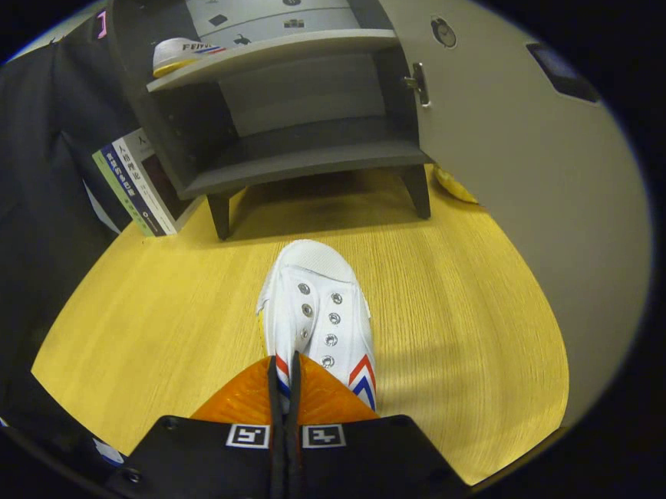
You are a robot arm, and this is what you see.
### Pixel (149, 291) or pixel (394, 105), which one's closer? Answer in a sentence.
Pixel (149, 291) is nearer.

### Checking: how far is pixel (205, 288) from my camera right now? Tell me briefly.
29.5 centimeters.

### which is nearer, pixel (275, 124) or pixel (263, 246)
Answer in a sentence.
Pixel (263, 246) is the nearer one.

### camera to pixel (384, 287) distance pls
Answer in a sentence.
The depth is 27.3 centimeters.

